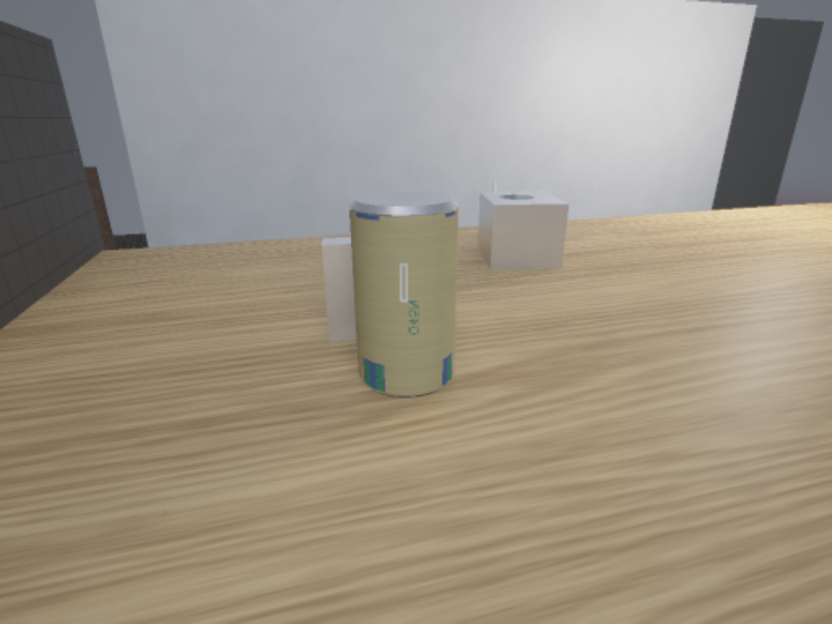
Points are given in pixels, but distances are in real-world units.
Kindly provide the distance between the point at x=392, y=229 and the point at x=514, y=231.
0.32 m
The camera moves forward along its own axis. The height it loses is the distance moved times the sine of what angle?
22°
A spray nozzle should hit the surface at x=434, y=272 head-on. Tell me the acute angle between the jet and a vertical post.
90°
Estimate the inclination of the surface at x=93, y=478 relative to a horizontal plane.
0°
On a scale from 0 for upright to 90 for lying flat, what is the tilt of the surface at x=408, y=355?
0°
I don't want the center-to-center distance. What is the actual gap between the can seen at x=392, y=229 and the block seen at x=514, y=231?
0.24 m
